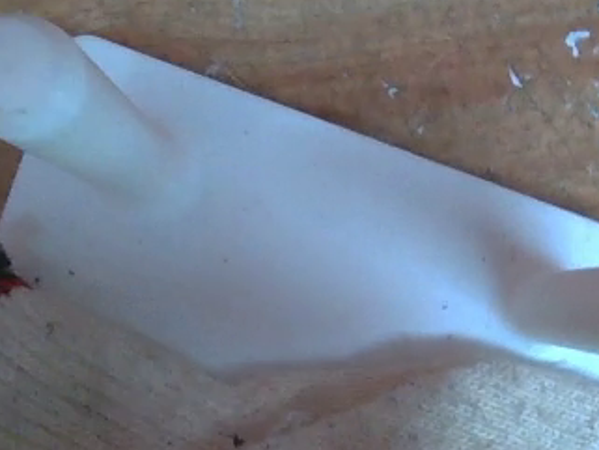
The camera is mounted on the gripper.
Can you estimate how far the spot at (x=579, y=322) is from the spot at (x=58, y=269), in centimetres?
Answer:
approximately 9.2 cm
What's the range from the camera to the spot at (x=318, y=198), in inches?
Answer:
approximately 5.5 in
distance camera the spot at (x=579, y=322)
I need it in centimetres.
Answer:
approximately 10.2 cm
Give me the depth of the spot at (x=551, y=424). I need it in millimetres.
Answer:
approximately 128 mm
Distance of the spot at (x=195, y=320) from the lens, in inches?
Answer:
approximately 5.5 in
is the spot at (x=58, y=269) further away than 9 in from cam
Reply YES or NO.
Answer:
NO
